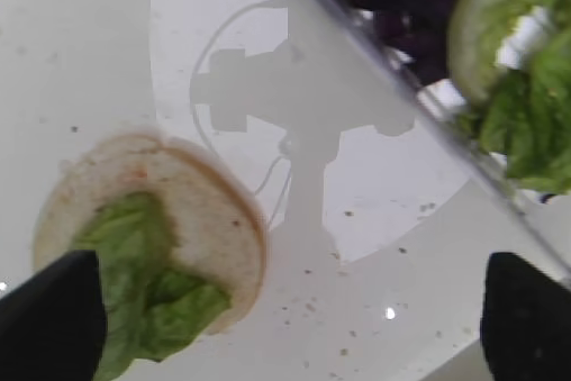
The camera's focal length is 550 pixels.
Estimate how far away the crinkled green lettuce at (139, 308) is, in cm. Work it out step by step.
Physical size ≈ 5.8 cm
Opposite edges: (90, 222), (166, 356)
Size in pixels = sqrt((166 - 90)^2 + (356 - 222)^2) = 154 px
Distance from the camera = focal length * physical size / size in pixels = 550 * 5.8 / 154 = 20.7 cm
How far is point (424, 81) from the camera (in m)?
0.193
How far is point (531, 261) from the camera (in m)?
0.222
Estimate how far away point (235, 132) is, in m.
0.209
